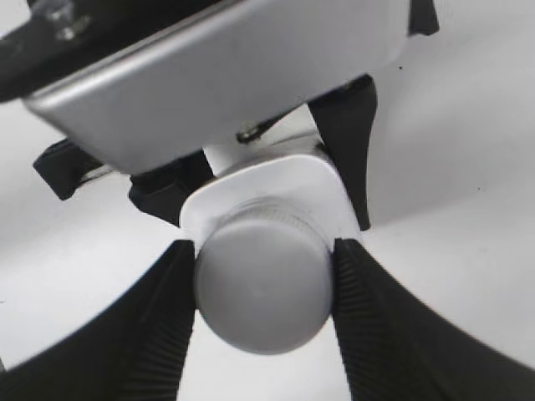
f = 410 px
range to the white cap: 10 cm
